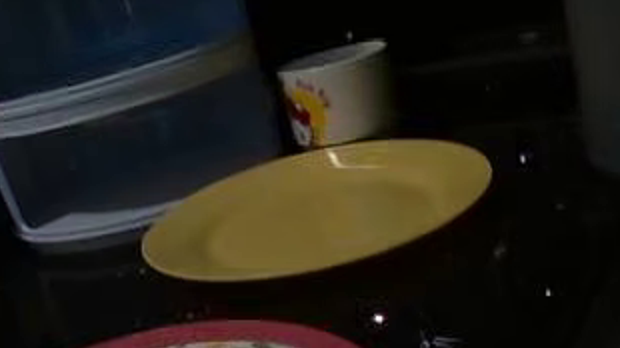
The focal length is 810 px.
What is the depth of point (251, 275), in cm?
43.4
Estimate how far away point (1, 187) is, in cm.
61.5
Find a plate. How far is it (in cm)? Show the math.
Position in the image: (311, 213)
Opposite edges: (145, 253), (489, 167)
Size in the image = √((489 − 145)² + (253 − 167)²) = 355 px
Physical size ≈ 21.0 cm
Depth = focal length × physical size / size in the image = 810 × 21.0 / 355 = 47.9 cm
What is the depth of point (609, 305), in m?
0.352
